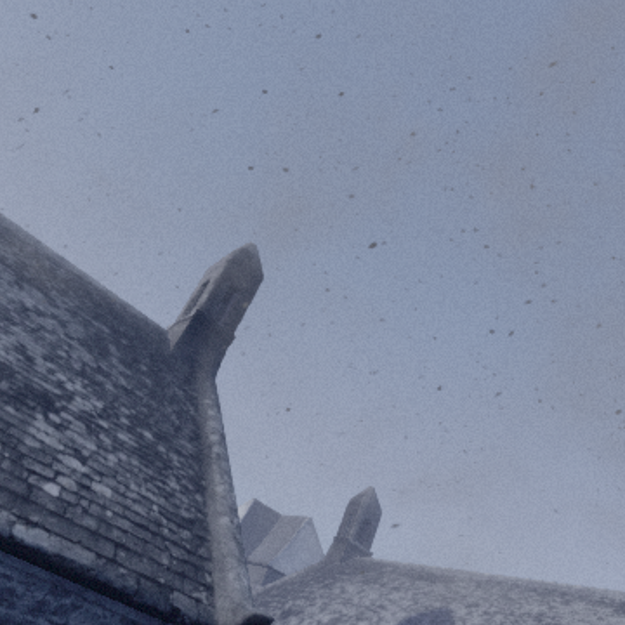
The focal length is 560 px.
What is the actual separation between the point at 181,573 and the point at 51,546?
2016 mm

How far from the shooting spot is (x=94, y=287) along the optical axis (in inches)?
555

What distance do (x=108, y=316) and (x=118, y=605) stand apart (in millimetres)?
7645

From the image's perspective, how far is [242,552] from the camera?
872cm

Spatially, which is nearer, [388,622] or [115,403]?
[115,403]

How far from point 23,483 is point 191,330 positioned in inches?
312

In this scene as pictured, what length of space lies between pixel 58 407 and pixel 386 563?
2201 centimetres

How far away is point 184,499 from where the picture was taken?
365 inches

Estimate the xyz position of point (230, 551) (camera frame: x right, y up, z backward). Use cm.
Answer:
(-133, -389, -856)

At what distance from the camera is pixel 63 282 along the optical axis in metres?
13.0

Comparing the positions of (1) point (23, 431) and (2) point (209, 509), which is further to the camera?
(2) point (209, 509)

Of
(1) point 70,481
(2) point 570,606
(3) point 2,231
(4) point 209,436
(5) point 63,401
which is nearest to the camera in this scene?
(1) point 70,481

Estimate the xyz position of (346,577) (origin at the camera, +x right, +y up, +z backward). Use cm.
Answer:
(163, -1290, -2542)

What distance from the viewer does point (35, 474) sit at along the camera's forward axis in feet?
23.9

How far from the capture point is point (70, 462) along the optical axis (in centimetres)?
797

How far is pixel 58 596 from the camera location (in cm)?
641

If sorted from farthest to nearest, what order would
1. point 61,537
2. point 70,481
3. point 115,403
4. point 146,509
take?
point 115,403 > point 146,509 > point 70,481 > point 61,537

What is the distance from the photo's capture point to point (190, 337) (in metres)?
14.6

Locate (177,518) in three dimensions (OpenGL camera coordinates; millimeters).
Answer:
(-2191, -3394, -8709)

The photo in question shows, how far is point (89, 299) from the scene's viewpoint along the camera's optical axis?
520 inches

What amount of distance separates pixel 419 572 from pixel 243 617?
768 inches

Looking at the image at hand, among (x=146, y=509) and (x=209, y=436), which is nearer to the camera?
(x=146, y=509)

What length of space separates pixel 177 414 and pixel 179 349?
2.93 meters
